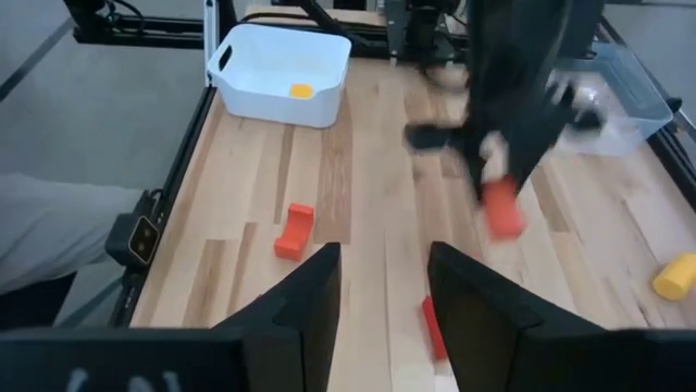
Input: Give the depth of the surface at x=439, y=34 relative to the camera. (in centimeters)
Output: roughly 68.6 cm
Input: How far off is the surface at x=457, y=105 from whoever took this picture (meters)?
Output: roughly 0.607 m
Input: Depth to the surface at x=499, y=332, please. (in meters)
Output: roughly 0.064 m
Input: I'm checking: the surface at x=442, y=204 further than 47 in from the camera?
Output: no
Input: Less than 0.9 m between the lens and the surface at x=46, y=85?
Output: no
